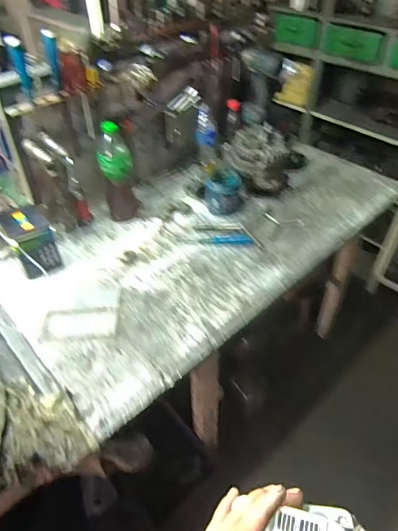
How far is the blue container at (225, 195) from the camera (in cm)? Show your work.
Opposite edges: (223, 169), (223, 216)
True size across the view ≈ 13.1 cm
Size in the image = 216 - 169 = 47 px
Focal length ≈ 390 px
Distance = focal length × true size / size in the image = 390 × 13.1 / 47 = 108.7 cm
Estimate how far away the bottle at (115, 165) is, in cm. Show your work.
Opposite edges: (105, 120), (129, 220)
True size across the view ≈ 26.9 cm
Size in the image = √((129 - 105)² + (220 - 120)²) = 103 px
Distance = focal length × true size / size in the image = 390 × 26.9 / 103 = 101.9 cm
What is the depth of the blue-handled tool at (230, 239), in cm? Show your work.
Opposite edges: (199, 240), (253, 240)
True size across the view ≈ 14.3 cm
Size in the image = 253 - 199 = 54 px
Distance = focal length × true size / size in the image = 390 × 14.3 / 54 = 103.3 cm
